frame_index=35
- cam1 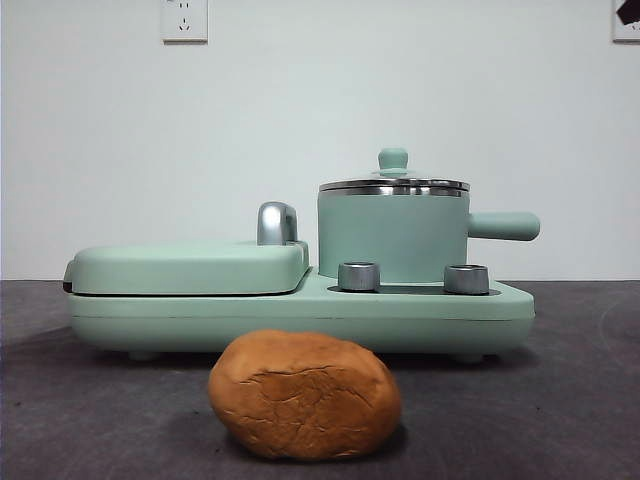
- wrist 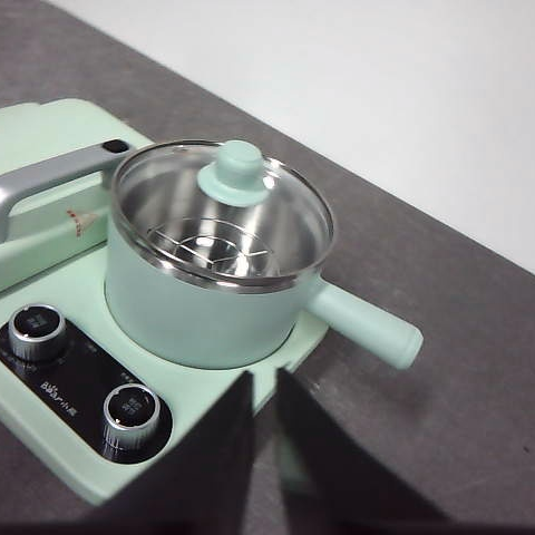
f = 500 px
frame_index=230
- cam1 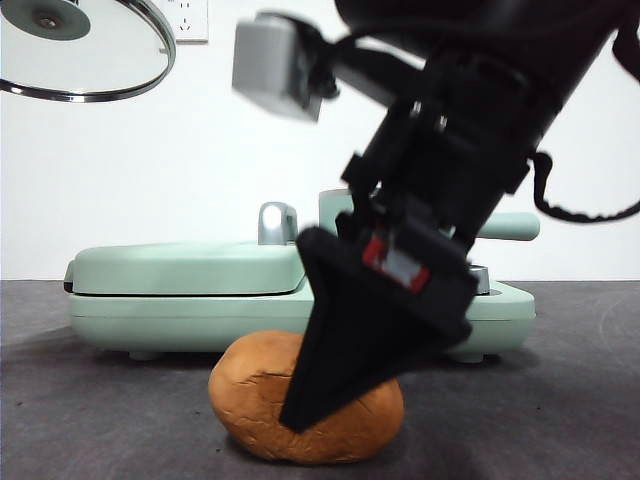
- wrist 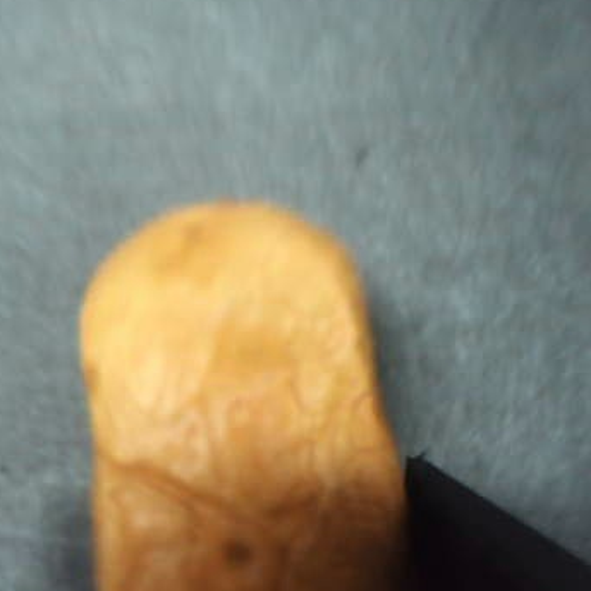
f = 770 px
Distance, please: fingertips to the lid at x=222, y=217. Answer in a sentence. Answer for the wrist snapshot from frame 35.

Distance from the claw tips to the lid at x=222, y=217 is estimated at 29.2 cm.

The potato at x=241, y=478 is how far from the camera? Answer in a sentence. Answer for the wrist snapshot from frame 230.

From the look of it, the potato at x=241, y=478 is 10.0 cm from the camera.

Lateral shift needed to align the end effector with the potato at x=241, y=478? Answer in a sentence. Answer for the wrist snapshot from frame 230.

I need to move sideways to line up with the potato at x=241, y=478, and the move is 0.5 cm to the right.

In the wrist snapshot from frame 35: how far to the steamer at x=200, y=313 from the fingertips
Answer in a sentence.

The gap between the jaw tips and the steamer at x=200, y=313 is about 19.7 cm.

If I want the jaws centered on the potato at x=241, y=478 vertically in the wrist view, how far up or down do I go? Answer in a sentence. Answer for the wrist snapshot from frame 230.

For the arm to point straight at the potato at x=241, y=478, its up/down shift in the gripper's own frame is 1.5 cm up.

